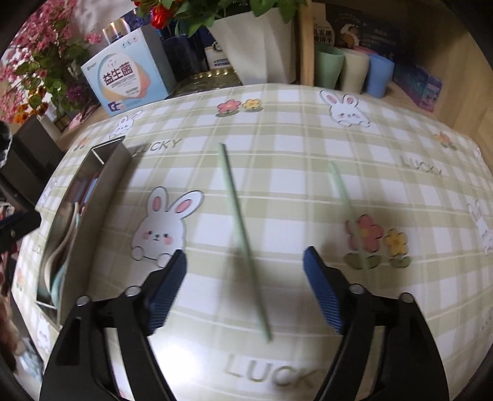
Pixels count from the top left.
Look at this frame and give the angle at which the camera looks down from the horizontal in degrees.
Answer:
56
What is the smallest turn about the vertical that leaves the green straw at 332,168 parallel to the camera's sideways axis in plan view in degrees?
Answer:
86
